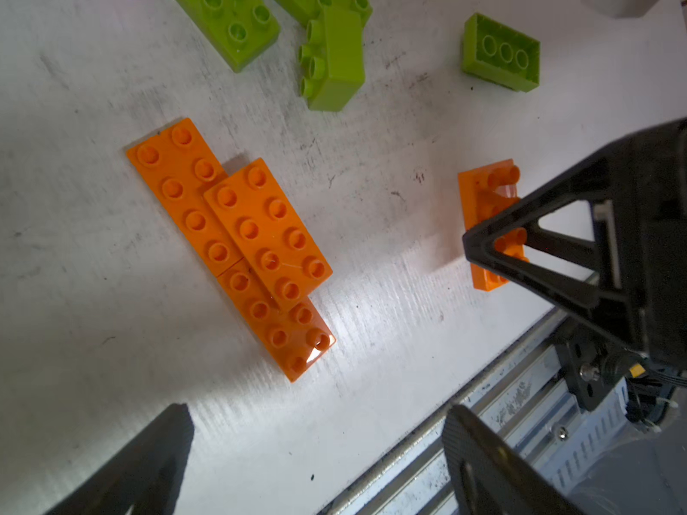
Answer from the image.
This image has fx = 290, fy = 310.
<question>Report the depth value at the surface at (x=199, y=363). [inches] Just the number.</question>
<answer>5.3</answer>
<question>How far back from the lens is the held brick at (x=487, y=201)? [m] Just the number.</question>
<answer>0.182</answer>
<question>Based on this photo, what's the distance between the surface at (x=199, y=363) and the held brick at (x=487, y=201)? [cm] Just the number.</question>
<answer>18.2</answer>
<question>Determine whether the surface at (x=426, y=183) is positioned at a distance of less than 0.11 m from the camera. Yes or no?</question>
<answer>No</answer>
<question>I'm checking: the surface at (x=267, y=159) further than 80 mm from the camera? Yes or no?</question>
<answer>Yes</answer>
